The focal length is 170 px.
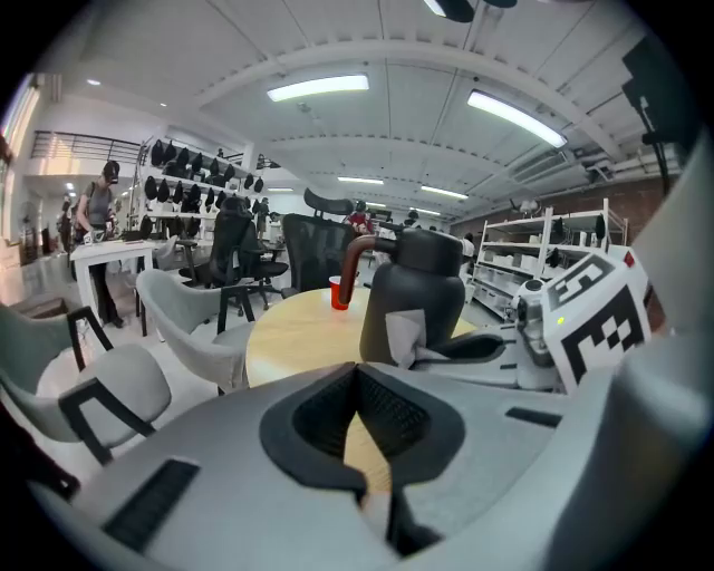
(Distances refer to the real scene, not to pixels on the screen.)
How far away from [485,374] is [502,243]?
4.07m

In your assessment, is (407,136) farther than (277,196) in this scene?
No

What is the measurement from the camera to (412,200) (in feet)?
16.26

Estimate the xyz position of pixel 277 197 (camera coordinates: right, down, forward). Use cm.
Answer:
(-255.4, -269.2, 491.5)

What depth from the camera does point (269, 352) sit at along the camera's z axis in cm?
24.6

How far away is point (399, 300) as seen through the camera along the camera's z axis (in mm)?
190

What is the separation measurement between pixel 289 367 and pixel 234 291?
669 millimetres

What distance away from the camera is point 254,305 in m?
1.89

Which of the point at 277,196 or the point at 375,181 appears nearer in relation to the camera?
the point at 375,181

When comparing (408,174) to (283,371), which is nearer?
(283,371)

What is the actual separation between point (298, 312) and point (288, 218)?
741 millimetres

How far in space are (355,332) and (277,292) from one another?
2122 millimetres

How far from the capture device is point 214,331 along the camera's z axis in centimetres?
131.1

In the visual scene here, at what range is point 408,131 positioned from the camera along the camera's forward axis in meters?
2.24

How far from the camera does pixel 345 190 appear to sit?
5267 mm

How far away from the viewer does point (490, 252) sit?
10.750 ft

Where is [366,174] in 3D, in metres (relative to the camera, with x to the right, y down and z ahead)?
(0.331, -3.146, 4.534)

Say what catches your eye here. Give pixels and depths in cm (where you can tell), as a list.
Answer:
- cloth [408,334]: 15.1 cm
- kettle [417,294]: 18.1 cm
- red cup [335,292]
